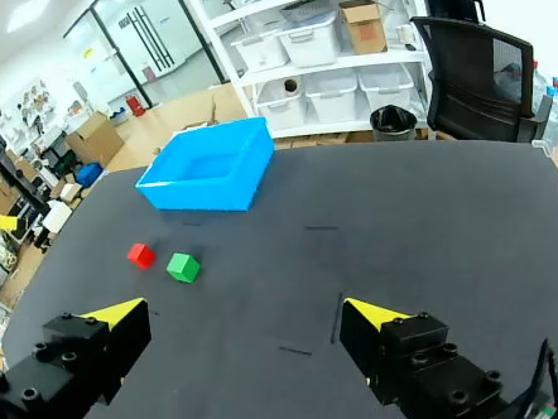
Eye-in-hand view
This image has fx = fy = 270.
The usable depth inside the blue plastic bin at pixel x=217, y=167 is 7.0 cm.
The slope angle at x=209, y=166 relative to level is 4 deg.
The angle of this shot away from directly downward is 46 deg.
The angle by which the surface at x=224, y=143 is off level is 86 deg.
